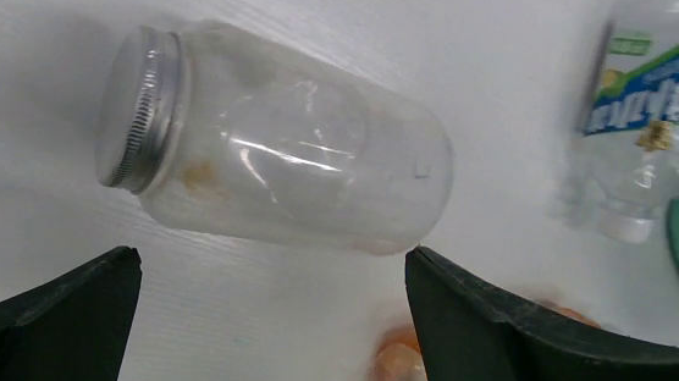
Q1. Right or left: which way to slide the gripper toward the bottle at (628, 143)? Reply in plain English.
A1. To grasp the bottle at (628, 143), the jaws have to slide right.

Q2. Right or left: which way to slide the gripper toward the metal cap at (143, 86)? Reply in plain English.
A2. To grasp the metal cap at (143, 86), the jaws have to slide left.

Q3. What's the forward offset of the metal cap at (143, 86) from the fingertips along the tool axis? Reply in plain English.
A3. The remaining forward travel before the fingers are even with the metal cap at (143, 86) is 32 mm.

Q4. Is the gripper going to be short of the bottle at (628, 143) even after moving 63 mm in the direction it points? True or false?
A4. True

